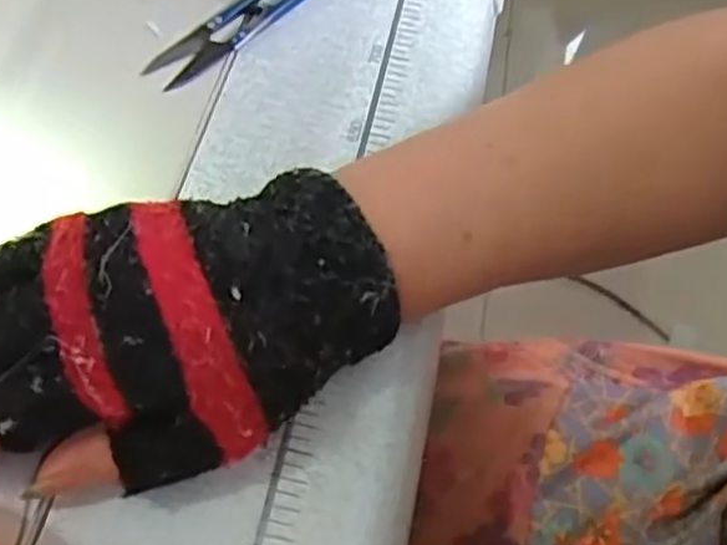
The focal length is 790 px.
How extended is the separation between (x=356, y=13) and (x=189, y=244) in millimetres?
196

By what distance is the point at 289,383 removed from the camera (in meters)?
0.246

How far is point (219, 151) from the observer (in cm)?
34.0

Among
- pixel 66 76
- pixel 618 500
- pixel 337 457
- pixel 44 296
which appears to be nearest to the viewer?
pixel 44 296

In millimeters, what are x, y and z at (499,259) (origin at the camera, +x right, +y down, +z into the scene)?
(48, -5, 291)

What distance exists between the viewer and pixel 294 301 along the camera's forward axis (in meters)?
0.247

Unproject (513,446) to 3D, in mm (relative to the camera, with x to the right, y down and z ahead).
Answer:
(81, 95, 439)

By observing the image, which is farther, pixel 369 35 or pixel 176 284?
pixel 369 35

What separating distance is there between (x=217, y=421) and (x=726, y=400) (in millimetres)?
321

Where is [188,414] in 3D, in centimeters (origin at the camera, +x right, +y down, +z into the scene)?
(-5.3, 4.3, 23.4)

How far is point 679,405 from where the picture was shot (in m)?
0.450

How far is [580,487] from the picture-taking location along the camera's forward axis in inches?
17.00

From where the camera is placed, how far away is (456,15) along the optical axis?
40.2cm

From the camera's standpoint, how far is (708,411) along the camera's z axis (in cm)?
44.6

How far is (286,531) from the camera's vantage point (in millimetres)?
260

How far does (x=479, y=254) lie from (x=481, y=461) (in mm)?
187

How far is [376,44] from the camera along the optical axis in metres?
0.384

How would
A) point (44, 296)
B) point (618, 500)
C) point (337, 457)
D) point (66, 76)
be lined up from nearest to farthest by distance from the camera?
point (44, 296)
point (337, 457)
point (66, 76)
point (618, 500)

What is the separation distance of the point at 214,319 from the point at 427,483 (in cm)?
25.0

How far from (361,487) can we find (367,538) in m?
0.017

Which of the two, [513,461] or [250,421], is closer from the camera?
[250,421]

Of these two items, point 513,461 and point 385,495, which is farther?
point 513,461

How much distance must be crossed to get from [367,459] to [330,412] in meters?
0.021
